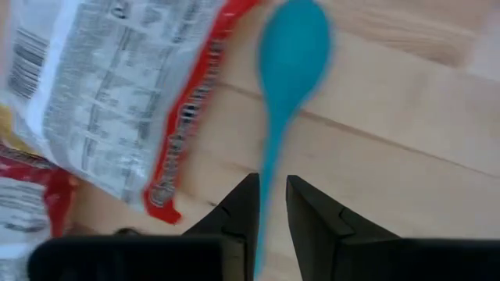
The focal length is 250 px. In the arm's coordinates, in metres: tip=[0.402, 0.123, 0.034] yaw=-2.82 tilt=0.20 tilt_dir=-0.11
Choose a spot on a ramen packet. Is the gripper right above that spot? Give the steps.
Ramen packet: at (113, 70)
Spot straight below the gripper: (281, 153)
Offset right in the image ≈ -0.070 m
Offset up in the image ≈ 0.047 m
Image right, in the arm's axes = (cos(yaw), sin(yaw)) = (cos(-2.82), sin(-2.82)) = (-0.949, -0.316)
Image up, in the arm's axes = (-sin(yaw), cos(yaw)) = (0.316, -0.949)
Move = offset right * image right + offset up * image up = -0.070 * (-0.949, -0.316) + 0.047 * (0.316, -0.949) = (0.081, -0.022) m
New position = tip + move = (0.402, 0.123) + (0.081, -0.022) = (0.483, 0.101) m
Length of the move = sqrt(0.081^2 + (-0.022)^2) = 0.084 m
Lined up (within 0.02 m)? 0.084 >= 0.02, so no
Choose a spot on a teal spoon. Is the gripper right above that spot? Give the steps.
Teal spoon: at (295, 44)
Spot straight below the gripper: (281, 153)
Offset right in the image ≈ 0.005 m
Offset up in the image ≈ 0.060 m
Image right, in the arm's axes = (cos(yaw), sin(yaw)) = (cos(-2.82), sin(-2.82)) = (-0.949, -0.316)
Image up, in the arm's axes = (-sin(yaw), cos(yaw)) = (0.316, -0.949)
Move = offset right * image right + offset up * image up = 0.005 * (-0.949, -0.316) + 0.060 * (0.316, -0.949) = (0.014, -0.059) m
New position = tip + move = (0.402, 0.123) + (0.014, -0.059) = (0.416, 0.064) m
Length of the move = sqrt(0.014^2 + (-0.059)^2) = 0.061 m
Lined up (within 0.02 m)? 0.061 >= 0.02, so no
